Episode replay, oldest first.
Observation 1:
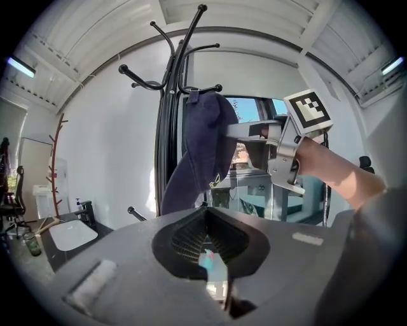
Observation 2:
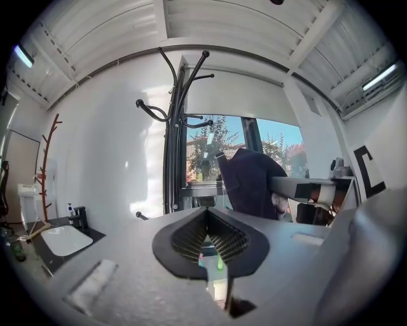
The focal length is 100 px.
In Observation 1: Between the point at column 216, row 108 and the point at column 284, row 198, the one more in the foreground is the point at column 216, row 108.
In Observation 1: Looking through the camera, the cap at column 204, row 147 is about 14.0 cm away.
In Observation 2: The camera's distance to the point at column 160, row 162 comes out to 51.6 cm.
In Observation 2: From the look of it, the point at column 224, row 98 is 87.6 cm from the camera.
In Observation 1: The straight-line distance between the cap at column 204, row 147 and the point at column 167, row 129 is 9.5 cm.
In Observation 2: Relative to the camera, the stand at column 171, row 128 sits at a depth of 28.3 cm.
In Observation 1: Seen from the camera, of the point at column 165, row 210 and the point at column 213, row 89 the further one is the point at column 213, row 89.
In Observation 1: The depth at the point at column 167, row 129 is 17.9 cm.
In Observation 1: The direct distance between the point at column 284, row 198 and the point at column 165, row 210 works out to 84.3 cm.
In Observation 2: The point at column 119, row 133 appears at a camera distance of 53.1 cm.
